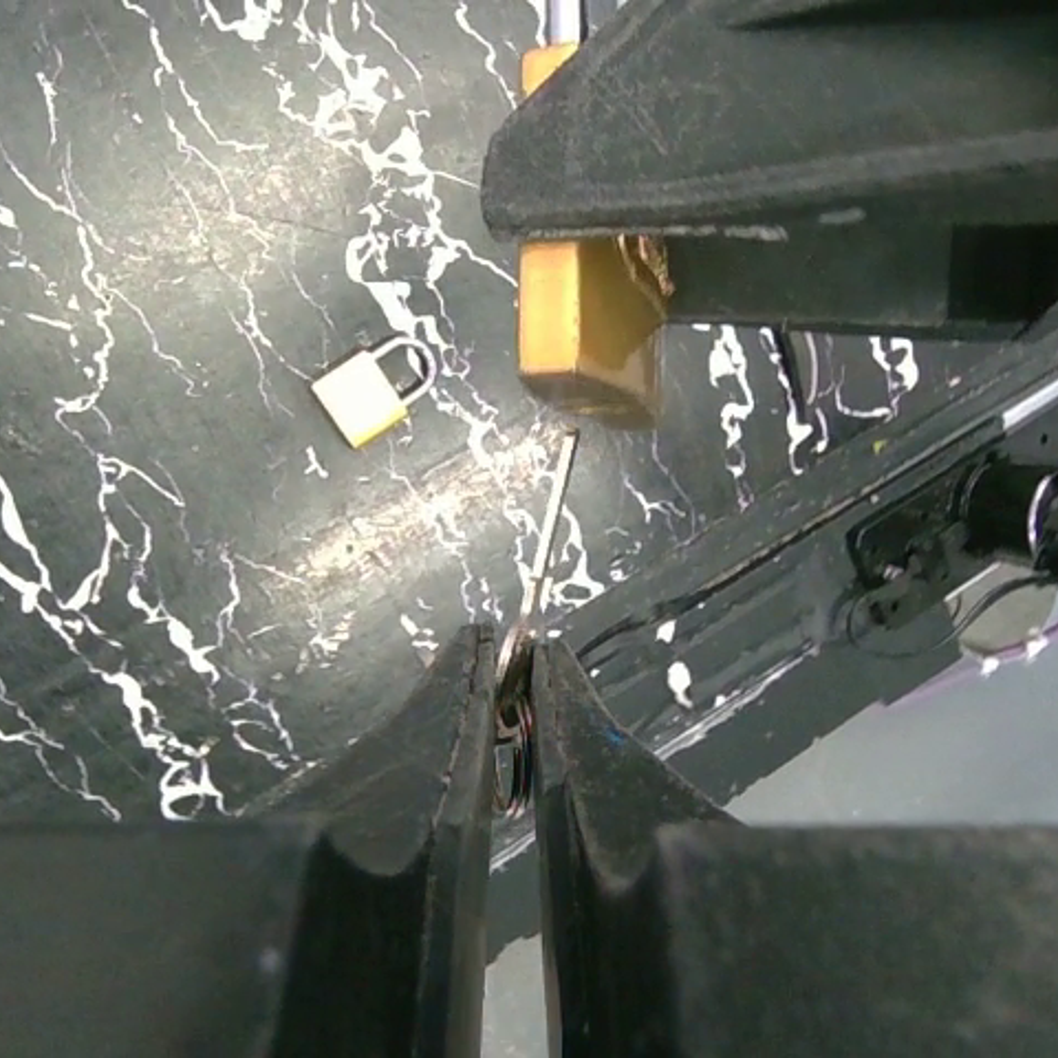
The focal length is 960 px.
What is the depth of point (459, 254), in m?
0.459
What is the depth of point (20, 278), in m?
0.399
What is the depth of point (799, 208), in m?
0.111
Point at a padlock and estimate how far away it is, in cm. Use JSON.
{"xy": [366, 406], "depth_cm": 44.6}
